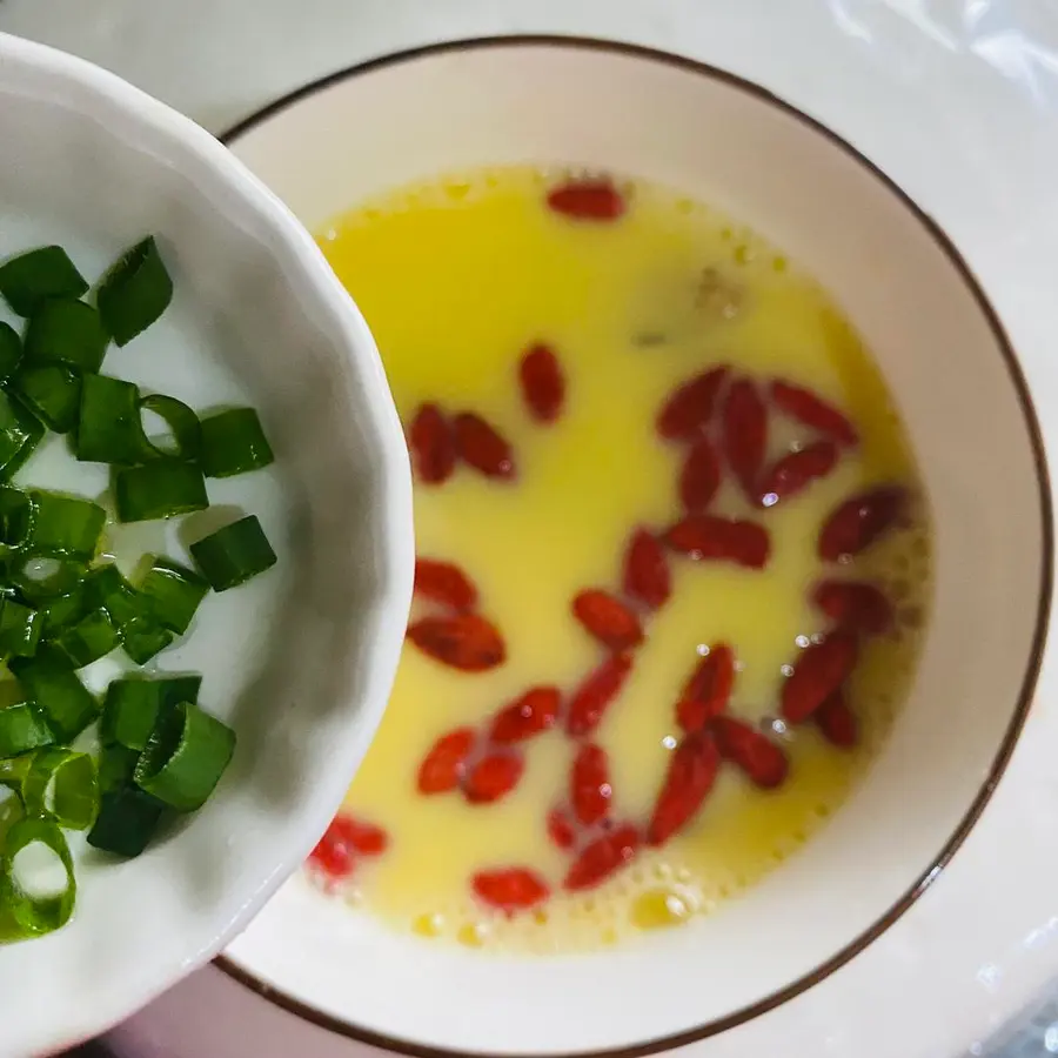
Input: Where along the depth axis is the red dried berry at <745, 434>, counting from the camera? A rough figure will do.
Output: 25 cm, roughly.
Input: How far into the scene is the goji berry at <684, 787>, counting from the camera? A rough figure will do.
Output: Depth: 25 cm.
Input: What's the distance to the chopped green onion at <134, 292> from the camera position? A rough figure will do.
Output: It's 19 cm away.
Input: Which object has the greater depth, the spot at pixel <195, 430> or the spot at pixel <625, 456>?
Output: The farther one is the spot at pixel <625, 456>.
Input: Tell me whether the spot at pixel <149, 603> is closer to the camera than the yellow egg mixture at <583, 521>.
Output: yes
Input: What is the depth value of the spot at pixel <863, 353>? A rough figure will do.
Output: It's 24 cm away.
